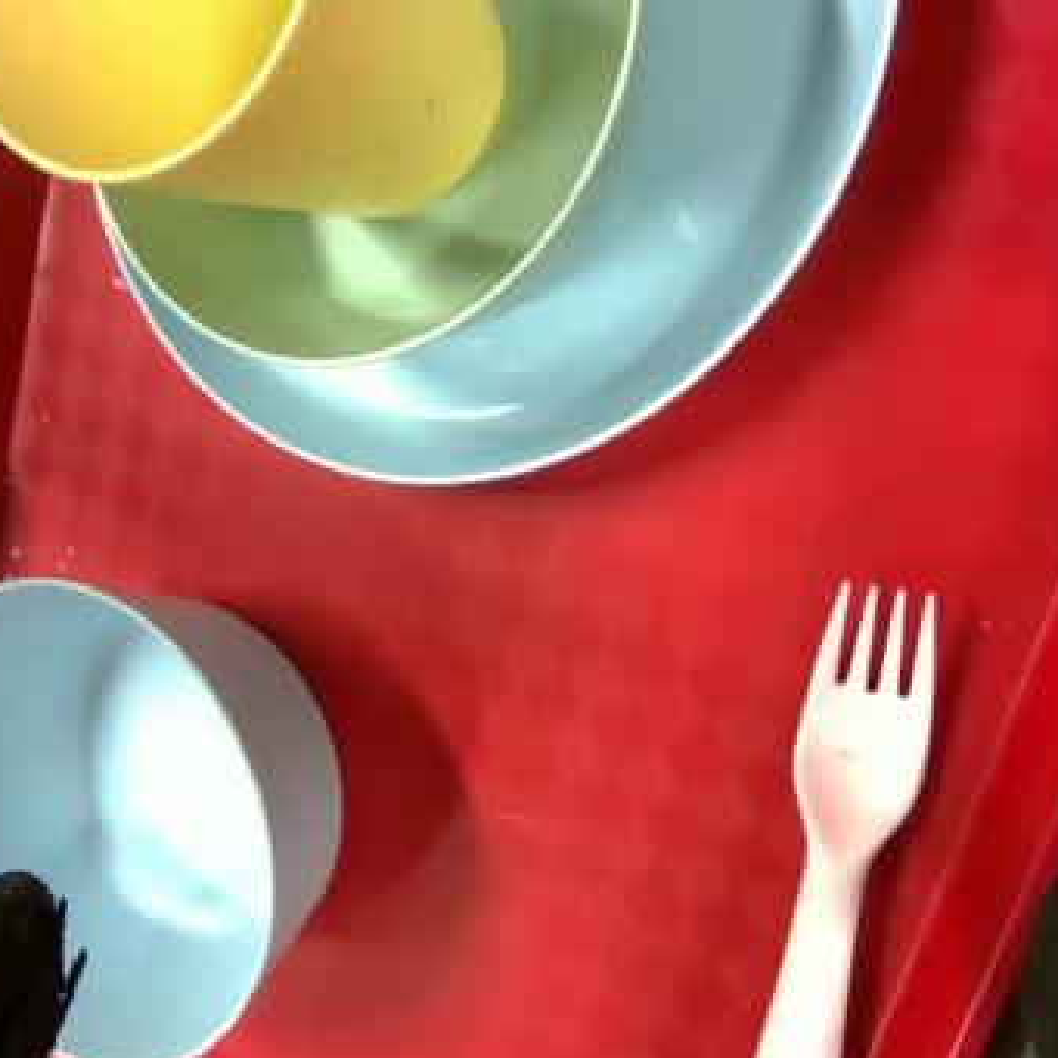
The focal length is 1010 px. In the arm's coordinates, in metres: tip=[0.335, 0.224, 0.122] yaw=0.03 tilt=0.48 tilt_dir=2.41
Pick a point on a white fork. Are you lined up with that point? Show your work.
White fork: at (864, 730)
Where the gripper would land: (757, 664)
Gap right in the picture: about 0.023 m
Gap up in the picture: about -0.011 m
Picture right, in the arm's axes = (cos(yaw), sin(yaw)) = (cos(0.03), sin(0.03)) = (1.000, 0.030)
Picture up, in the arm's axes = (-sin(yaw), cos(yaw)) = (-0.030, 1.000)
Move = gap right * picture right + gap up * picture up = 0.023 * (1.000, 0.030) + (-0.011) * (-0.030, 1.000) = (0.023, -0.010) m
Goal = tip + move = (0.335, 0.224) + (0.023, -0.010) = (0.358, 0.214) m
Distance to move = sqrt(0.023^2 + (-0.010)^2) = 0.025 m
Lined up (within 0.02 m)? 0.025 >= 0.02, so no
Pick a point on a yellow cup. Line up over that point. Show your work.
Yellow cup: at (262, 103)
Where the gripper would land: (757, 664)
Gap right in the picture: about -0.057 m
Gap up in the picture: about 0.094 m
Picture right, in the arm's axes = (cos(yaw), sin(yaw)) = (cos(0.03), sin(0.03)) = (1.000, 0.030)
Picture up, in the arm's axes = (-sin(yaw), cos(yaw)) = (-0.030, 1.000)
Move = gap right * picture right + gap up * picture up = -0.057 * (1.000, 0.030) + 0.094 * (-0.030, 1.000) = (-0.060, 0.092) m
Goal = tip + move = (0.335, 0.224) + (-0.060, 0.092) = (0.275, 0.316) m
Distance to move = sqrt((-0.060)^2 + 0.092^2) = 0.110 m
Already lined up (within 0.02 m)? 0.110 >= 0.02, so no
